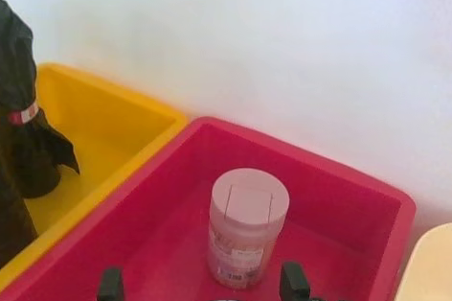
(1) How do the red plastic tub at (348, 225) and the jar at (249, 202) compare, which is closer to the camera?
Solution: I'd say the jar.
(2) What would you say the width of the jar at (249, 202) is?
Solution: 4.5 cm
